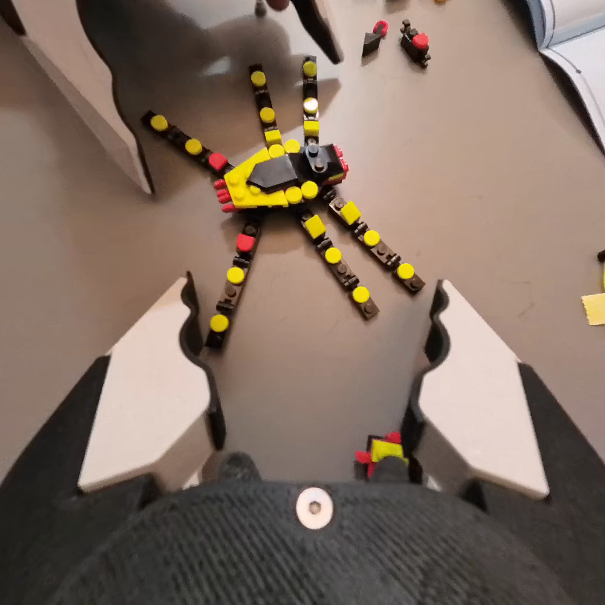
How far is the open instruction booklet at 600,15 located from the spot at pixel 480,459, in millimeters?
281 millimeters or so.
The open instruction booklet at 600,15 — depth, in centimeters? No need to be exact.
17 centimeters.
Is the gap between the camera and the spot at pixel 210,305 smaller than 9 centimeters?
no
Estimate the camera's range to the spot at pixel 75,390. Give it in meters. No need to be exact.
Maybe 0.08 meters.
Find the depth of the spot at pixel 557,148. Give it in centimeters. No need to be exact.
The camera is 17 centimeters from the spot at pixel 557,148.
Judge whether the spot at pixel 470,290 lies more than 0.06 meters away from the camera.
yes
